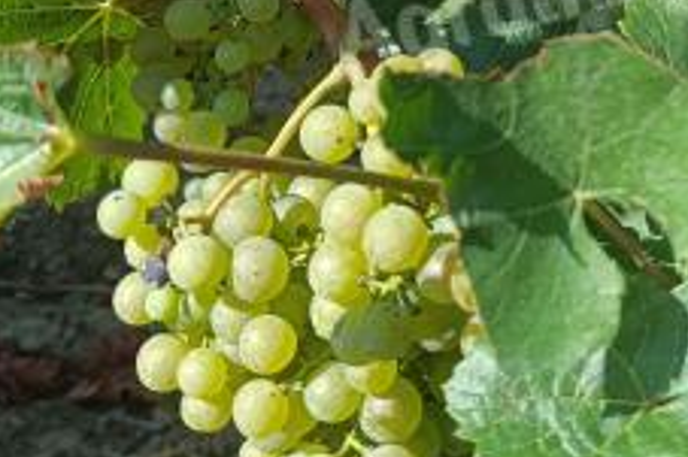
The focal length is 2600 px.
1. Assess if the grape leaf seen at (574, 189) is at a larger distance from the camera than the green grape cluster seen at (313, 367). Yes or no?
no
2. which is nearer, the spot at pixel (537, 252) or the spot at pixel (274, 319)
the spot at pixel (537, 252)
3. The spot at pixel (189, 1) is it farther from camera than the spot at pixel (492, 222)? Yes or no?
yes
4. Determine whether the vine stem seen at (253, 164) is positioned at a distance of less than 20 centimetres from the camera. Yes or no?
no
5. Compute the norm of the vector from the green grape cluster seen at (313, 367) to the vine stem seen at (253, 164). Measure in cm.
approx. 9.9 centimetres
